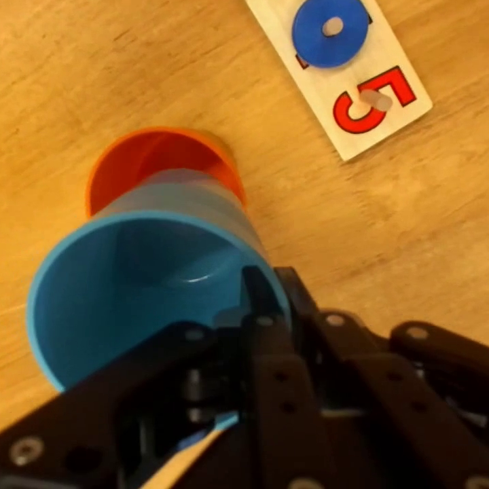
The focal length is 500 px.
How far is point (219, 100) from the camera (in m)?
0.291
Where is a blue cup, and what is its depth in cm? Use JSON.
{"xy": [138, 274], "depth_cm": 22.8}
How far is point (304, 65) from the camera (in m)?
0.268
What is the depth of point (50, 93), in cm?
30.7
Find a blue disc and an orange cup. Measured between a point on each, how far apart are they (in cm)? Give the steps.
Blue disc: at (325, 51), depth ≈ 26.0 cm
Orange cup: at (126, 161), depth ≈ 25.1 cm
Gap in the image plane ≈ 11.8 cm
Depth gap = 26.0 - 25.1 = 0.9 cm
Distance = √(gap in the image plane² + depth gap²) = √(11.8² + 0.9²) = 11.8 cm
